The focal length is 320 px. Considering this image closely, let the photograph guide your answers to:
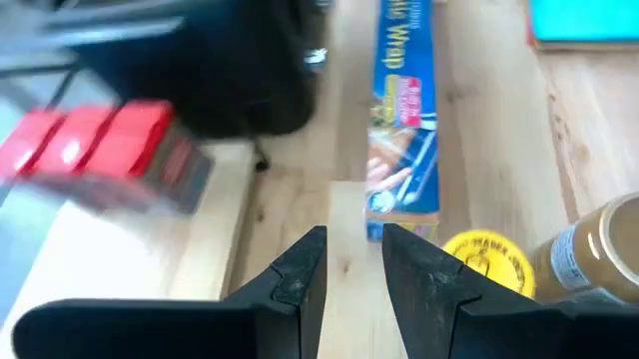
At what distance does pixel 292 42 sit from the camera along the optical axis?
0.989 feet

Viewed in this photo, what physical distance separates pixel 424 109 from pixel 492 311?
25.4 cm

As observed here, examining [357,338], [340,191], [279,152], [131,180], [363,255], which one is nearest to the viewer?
[131,180]

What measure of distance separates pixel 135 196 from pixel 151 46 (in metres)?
0.124

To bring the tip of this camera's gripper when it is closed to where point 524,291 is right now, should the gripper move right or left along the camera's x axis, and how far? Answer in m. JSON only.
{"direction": "right", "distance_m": 0.094}

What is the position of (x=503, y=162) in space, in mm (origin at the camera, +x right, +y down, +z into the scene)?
(177, -19, 312)

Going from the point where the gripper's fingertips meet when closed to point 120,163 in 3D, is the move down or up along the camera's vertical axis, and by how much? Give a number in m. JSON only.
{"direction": "up", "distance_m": 0.033}

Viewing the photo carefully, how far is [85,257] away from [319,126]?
0.871 feet

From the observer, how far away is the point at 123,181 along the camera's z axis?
0.235 metres

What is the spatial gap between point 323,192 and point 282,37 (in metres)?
0.151

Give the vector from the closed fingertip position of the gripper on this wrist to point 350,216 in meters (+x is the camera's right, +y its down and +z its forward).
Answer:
(0.018, 0.015, 0.205)

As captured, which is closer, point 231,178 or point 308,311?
point 308,311

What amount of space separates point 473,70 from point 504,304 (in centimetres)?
37.4

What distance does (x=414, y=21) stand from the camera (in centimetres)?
33.5

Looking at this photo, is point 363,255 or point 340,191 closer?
point 363,255

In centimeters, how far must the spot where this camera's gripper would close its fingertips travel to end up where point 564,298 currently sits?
19.1

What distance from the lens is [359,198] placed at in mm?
321

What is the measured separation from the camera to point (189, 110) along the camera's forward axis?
33.1cm

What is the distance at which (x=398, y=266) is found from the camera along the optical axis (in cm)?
8.7

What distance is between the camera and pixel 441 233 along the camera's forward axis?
0.292 meters

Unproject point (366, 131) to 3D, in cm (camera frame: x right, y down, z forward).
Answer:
(5.0, -5.6, 35.6)

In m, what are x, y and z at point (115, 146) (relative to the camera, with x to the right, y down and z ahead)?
(-0.153, -0.027, 0.238)

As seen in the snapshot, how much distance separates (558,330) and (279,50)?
0.294 meters

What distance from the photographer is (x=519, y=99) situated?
34.1 cm

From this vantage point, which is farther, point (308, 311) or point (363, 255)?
point (363, 255)

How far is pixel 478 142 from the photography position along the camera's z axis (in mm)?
326

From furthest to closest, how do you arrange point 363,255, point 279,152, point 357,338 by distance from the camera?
point 279,152, point 363,255, point 357,338
